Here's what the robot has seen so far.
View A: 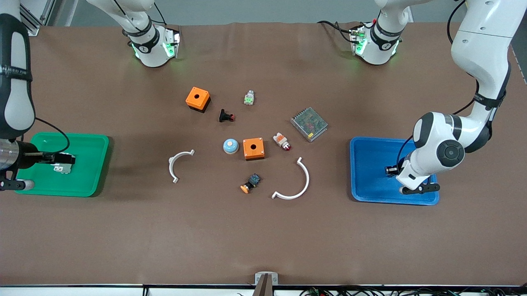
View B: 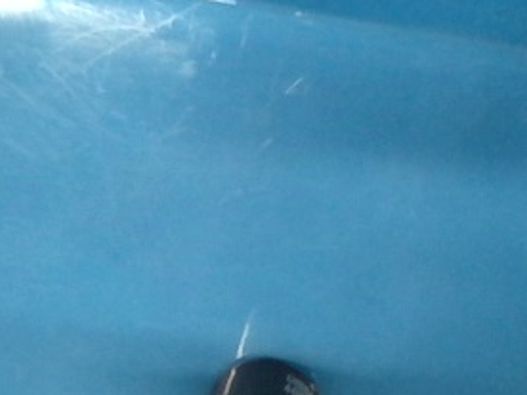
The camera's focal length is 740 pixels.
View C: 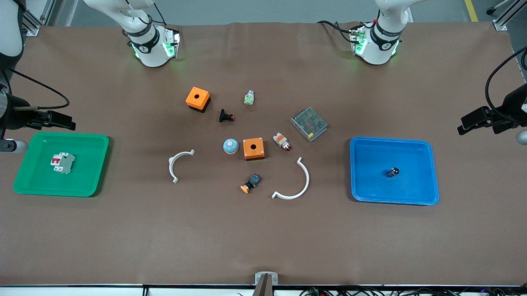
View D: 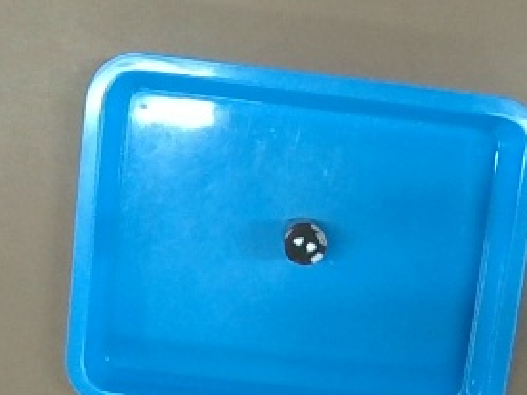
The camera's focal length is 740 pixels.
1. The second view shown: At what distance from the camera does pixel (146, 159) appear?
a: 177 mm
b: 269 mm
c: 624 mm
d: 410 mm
a
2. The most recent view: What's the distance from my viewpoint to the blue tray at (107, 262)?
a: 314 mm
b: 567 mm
b
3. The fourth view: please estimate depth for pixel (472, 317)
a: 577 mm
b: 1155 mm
a
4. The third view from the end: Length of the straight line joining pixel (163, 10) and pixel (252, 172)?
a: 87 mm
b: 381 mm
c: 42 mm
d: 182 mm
c
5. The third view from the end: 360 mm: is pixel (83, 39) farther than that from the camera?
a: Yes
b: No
b
